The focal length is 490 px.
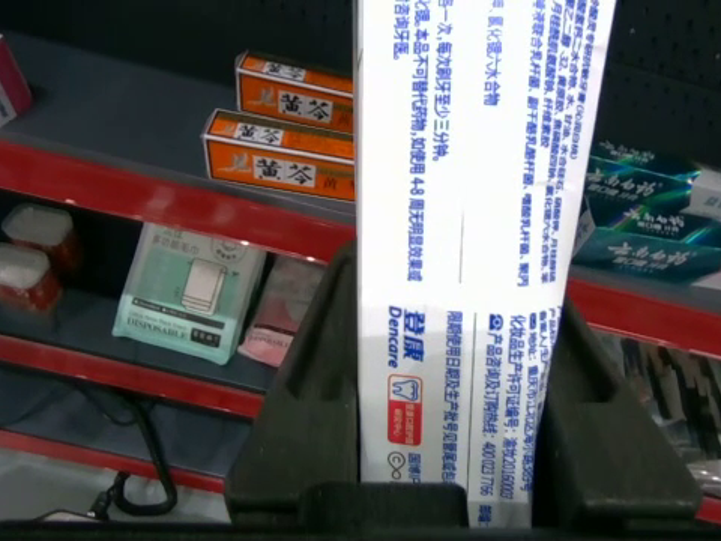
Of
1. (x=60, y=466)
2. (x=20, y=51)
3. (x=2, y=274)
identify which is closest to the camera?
(x=20, y=51)

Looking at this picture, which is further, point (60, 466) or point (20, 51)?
point (60, 466)

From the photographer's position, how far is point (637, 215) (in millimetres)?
391

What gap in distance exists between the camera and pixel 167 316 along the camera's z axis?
29.49 inches

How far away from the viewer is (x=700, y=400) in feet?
2.554

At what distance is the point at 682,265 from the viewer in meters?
0.400

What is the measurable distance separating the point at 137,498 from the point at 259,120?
986mm

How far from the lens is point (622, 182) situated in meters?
0.445

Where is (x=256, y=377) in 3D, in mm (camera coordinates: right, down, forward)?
(-161, 164, 758)

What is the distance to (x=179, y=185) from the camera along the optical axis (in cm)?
40.6

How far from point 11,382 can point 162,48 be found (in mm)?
924

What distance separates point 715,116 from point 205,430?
1064 millimetres

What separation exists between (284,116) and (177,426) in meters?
0.842

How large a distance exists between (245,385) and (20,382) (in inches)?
25.76

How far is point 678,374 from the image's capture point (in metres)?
0.793

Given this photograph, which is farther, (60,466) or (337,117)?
(60,466)

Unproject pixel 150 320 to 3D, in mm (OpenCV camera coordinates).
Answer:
(-314, 75, 751)

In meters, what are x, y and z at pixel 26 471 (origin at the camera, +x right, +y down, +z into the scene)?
(-0.716, 0.430, 1.094)

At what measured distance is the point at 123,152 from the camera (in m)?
0.417

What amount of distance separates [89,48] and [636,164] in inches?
21.35

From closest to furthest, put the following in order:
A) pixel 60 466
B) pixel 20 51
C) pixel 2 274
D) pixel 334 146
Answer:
pixel 334 146 → pixel 20 51 → pixel 2 274 → pixel 60 466

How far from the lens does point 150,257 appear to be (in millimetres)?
753
